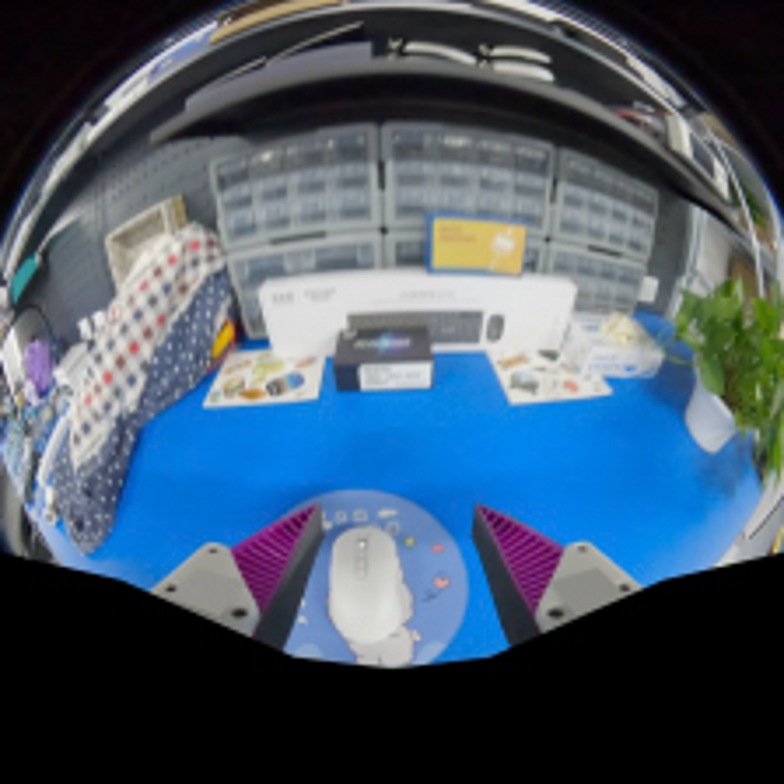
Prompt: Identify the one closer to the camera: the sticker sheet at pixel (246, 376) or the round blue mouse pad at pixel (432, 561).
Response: The round blue mouse pad.

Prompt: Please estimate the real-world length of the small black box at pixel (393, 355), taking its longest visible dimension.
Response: ~13.9 cm.

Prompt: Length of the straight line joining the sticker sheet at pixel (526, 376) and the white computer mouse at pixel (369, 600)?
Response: ~40.2 cm.

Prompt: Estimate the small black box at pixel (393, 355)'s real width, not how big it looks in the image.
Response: ~9.4 cm.

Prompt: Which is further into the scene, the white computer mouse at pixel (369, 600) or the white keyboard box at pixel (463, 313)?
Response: The white keyboard box.

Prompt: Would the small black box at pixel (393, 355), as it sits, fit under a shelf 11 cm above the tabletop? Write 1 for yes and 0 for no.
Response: 1

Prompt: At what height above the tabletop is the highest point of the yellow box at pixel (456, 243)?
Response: ~21.9 cm.

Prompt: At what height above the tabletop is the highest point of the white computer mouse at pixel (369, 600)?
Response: ~2.5 cm.

